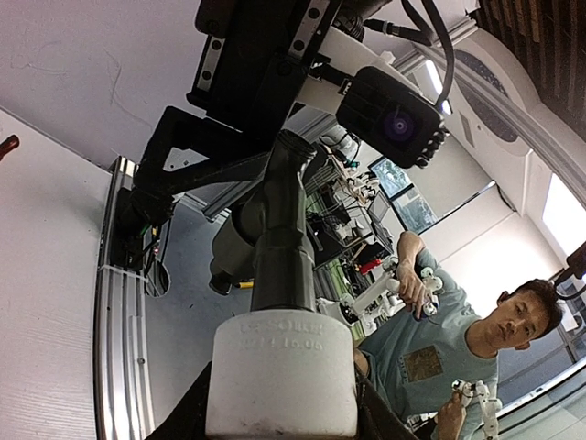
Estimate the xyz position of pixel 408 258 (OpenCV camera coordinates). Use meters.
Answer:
(0.384, 0.138, 0.909)

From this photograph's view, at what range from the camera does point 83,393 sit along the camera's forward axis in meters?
0.341

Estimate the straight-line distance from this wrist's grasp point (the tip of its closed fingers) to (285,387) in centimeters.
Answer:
4.3

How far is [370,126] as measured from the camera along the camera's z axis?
5.85 inches

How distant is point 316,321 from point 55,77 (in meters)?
0.694

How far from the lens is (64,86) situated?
496mm

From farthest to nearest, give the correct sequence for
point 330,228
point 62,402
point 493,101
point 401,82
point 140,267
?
point 330,228
point 140,267
point 493,101
point 62,402
point 401,82

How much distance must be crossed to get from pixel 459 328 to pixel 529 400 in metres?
3.797

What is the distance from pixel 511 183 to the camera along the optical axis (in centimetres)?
369.1

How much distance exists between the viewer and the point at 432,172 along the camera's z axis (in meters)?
5.188

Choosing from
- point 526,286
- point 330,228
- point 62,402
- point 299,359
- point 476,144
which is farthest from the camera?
point 476,144

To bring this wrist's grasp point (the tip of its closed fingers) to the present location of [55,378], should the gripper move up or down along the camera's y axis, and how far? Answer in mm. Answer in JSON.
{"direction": "down", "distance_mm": 181}

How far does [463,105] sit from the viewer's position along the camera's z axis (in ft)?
12.039

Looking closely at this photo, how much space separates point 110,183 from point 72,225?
0.169 meters

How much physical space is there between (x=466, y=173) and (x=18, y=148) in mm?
5703

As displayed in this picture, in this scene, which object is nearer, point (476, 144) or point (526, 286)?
point (526, 286)

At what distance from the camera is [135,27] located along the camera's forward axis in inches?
18.45

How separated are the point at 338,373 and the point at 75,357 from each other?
1.591 feet

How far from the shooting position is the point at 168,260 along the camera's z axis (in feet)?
2.156

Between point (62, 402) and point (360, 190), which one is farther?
point (360, 190)

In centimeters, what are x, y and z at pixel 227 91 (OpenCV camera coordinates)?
(-3.4, -7.3, 17.2)

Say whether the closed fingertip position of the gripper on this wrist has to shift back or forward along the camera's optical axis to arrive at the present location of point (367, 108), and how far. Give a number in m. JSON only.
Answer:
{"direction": "forward", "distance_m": 0.052}

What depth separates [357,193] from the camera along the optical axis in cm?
284.1

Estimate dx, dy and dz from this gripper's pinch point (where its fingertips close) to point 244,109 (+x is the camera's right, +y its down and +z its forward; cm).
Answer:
(-2.4, -11.3, 8.0)

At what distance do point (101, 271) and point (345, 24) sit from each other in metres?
0.545

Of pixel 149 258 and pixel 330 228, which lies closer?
pixel 149 258

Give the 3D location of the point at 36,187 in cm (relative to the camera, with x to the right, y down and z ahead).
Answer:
(-46.8, -5.1, 45.6)
